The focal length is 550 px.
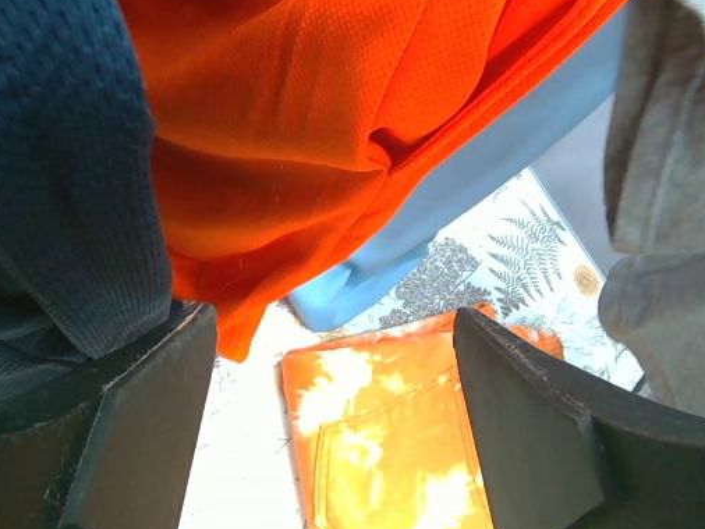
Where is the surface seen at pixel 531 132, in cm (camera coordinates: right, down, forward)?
(8.7, -6.4, 26.7)

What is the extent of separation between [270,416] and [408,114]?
31.6 centimetres

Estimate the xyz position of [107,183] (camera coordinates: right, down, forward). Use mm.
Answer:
(-47, -16, 103)

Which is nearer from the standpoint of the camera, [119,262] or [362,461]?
[119,262]

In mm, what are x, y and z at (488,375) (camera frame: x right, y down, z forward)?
(30, 24, 120)

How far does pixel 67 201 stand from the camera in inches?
4.03

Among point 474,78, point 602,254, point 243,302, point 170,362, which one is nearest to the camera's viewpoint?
point 170,362

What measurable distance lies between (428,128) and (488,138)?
127mm

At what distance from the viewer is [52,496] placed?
67 millimetres

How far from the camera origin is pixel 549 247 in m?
0.62

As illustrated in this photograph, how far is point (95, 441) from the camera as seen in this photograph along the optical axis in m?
0.08

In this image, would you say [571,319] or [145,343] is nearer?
[145,343]

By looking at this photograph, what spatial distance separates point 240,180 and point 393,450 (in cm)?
25.9

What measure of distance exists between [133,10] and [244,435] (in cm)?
29.5

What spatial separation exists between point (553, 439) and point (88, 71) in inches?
3.60

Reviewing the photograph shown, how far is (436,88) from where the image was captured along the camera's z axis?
14.7 centimetres

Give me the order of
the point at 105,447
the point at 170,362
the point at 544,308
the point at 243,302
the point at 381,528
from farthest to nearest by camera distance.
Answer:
the point at 544,308, the point at 381,528, the point at 243,302, the point at 170,362, the point at 105,447

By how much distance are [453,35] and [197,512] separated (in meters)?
0.36

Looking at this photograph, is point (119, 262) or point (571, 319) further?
point (571, 319)

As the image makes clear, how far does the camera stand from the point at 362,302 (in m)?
0.48

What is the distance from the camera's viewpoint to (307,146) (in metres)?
0.17

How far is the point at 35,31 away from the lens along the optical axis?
0.08 meters

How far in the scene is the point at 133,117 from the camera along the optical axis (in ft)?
0.31
